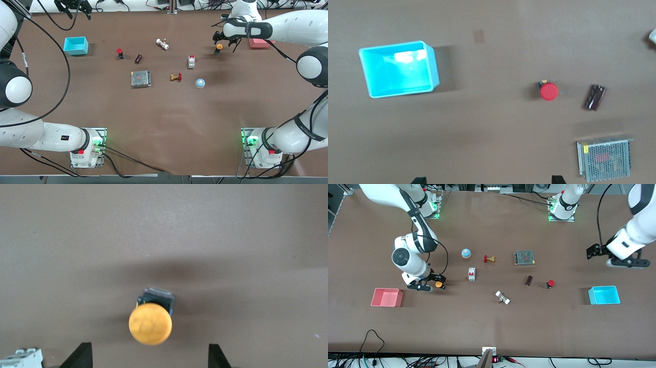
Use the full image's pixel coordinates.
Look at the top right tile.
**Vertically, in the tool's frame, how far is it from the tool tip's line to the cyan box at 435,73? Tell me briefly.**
You need 10.0 cm up.

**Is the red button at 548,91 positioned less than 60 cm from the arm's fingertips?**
yes

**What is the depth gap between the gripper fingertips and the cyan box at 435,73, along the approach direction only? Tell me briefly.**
Approximately 34.1 cm.

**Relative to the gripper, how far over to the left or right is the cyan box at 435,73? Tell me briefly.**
That's 15.1 cm left.

